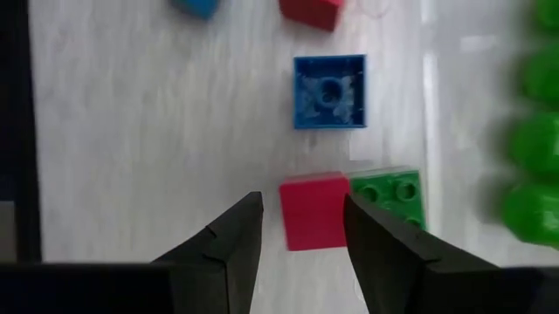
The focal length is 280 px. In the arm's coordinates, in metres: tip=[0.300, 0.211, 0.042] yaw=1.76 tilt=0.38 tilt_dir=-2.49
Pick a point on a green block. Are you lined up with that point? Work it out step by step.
Green block: at (530, 204)
Where the gripper would land: (310, 199)
Offset right in the image: about 0.093 m
Offset up in the image: about -0.002 m
Image right, in the arm's axes = (cos(yaw), sin(yaw)) = (cos(1.76), sin(1.76)) = (-0.188, 0.982)
Image up, in the arm's axes = (-sin(yaw), cos(yaw)) = (-0.982, -0.188)
Move = offset right * image right + offset up * image up = 0.093 * (-0.188, 0.982) + (-0.002) * (-0.982, -0.188) = (-0.016, 0.092) m
New position = tip + move = (0.300, 0.211) + (-0.016, 0.092) = (0.284, 0.303) m
Length of the move = sqrt((-0.016)^2 + 0.092^2) = 0.093 m
Lined up (within 0.02 m)? 0.093 >= 0.02, so no
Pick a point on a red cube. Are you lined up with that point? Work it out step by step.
Red cube: at (313, 12)
Where the gripper would land: (310, 199)
Offset right in the image: about 0.001 m
Offset up in the image: about 0.085 m
Image right, in the arm's axes = (cos(yaw), sin(yaw)) = (cos(1.76), sin(1.76)) = (-0.188, 0.982)
Image up, in the arm's axes = (-sin(yaw), cos(yaw)) = (-0.982, -0.188)
Move = offset right * image right + offset up * image up = 0.001 * (-0.188, 0.982) + 0.085 * (-0.982, -0.188) = (-0.084, -0.015) m
New position = tip + move = (0.300, 0.211) + (-0.084, -0.015) = (0.216, 0.196) m
Length of the move = sqrt((-0.084)^2 + (-0.015)^2) = 0.085 m
Lined up (within 0.02 m)? 0.085 >= 0.02, so no
